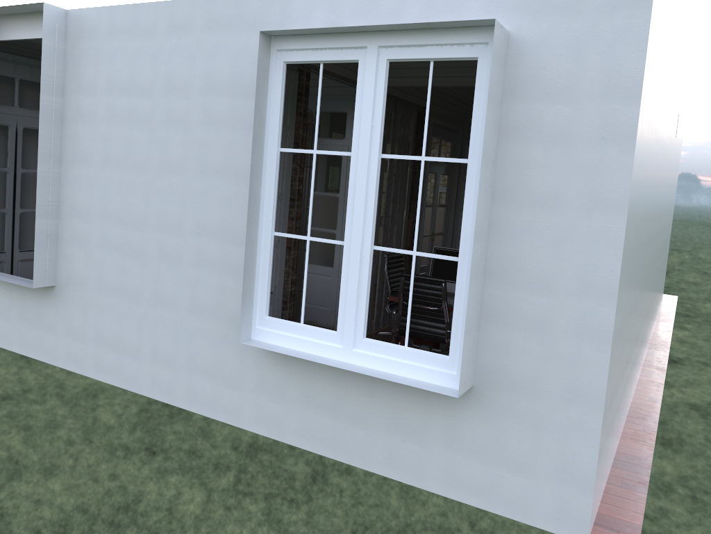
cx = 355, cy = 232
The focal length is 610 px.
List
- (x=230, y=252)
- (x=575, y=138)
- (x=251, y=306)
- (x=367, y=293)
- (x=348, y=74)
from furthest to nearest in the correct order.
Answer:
(x=348, y=74)
(x=230, y=252)
(x=251, y=306)
(x=367, y=293)
(x=575, y=138)

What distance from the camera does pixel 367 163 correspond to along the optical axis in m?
3.65

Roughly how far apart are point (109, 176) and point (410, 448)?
123 inches

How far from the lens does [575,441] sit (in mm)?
3266

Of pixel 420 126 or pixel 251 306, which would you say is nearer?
pixel 251 306

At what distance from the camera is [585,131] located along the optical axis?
318cm

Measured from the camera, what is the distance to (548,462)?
334cm

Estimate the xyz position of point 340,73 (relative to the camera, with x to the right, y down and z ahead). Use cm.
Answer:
(-14, -152, 588)

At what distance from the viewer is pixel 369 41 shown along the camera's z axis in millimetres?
3612

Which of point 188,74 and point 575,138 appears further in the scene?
point 188,74

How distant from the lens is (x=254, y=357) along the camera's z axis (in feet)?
14.0

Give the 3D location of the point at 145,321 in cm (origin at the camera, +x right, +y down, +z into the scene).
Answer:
(-163, 69, 478)

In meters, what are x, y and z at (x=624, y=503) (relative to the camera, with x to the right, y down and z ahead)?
(1.62, 1.63, 3.70)

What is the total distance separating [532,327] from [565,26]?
1.60m

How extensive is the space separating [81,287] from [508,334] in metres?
3.57

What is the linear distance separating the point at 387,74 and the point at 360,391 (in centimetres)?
195

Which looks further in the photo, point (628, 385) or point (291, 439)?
point (628, 385)

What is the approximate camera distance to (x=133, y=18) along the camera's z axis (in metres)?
4.72

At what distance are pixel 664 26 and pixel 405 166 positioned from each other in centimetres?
401

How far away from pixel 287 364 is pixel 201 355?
2.51 feet

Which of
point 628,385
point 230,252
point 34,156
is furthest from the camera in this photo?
point 34,156

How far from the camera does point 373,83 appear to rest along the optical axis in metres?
3.61

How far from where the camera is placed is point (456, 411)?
358 centimetres
